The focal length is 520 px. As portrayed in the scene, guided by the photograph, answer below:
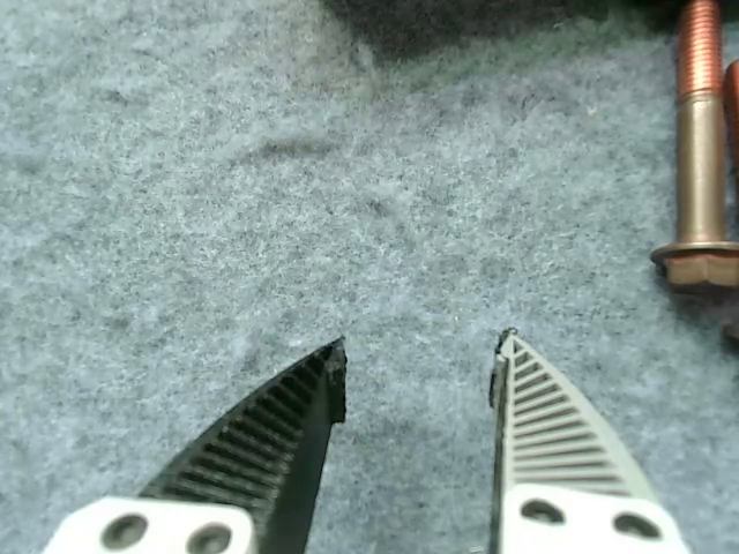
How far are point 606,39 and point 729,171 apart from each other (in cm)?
4.6

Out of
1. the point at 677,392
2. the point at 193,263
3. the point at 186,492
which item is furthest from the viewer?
the point at 193,263

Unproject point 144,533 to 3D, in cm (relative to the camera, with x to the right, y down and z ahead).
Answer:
(-3.1, 3.5, 7.1)

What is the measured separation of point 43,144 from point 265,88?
2.86 inches

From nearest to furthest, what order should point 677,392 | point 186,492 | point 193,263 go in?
1. point 186,492
2. point 677,392
3. point 193,263

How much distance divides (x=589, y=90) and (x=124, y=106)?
0.441 feet

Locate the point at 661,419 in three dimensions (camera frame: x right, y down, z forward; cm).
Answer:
(7.2, 3.5, 12.8)

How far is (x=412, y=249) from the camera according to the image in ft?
0.46

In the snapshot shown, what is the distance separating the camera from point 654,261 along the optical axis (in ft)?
0.42

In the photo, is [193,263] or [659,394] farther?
[193,263]

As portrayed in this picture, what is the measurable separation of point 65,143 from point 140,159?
26 millimetres

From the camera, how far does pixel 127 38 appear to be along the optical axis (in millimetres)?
161

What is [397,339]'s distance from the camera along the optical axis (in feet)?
0.46

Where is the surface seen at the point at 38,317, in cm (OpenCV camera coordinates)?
(-9.9, 1.3, 15.6)

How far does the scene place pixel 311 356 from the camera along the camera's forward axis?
121 millimetres

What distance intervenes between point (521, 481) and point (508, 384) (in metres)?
0.03

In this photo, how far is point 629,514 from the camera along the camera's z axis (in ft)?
0.24

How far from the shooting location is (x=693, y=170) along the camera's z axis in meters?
0.12

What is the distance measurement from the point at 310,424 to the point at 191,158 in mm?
91

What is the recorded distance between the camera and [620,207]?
0.14 meters

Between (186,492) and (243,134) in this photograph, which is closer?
(186,492)

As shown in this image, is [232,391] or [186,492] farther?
[232,391]

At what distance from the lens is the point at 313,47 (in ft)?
0.50
